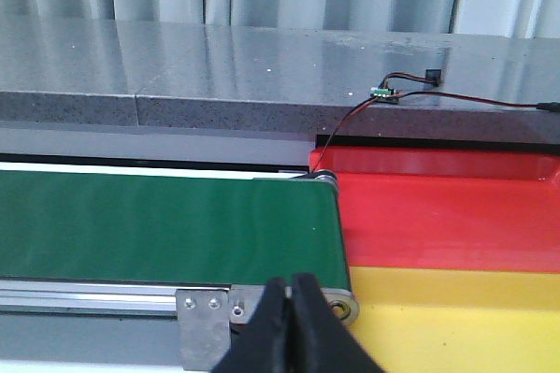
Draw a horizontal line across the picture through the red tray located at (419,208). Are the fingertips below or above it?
Below.
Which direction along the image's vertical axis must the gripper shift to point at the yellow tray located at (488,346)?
Down.
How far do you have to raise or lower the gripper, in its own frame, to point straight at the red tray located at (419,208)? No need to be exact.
Down by 0.14 m.
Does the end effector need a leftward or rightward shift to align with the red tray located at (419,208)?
Right.
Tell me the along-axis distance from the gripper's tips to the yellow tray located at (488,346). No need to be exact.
Around 0.18 m.
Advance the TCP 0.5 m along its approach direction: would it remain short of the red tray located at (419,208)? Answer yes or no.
No.
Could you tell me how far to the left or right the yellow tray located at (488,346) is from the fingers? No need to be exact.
Right by 0.14 m.
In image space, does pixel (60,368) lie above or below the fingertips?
Below.
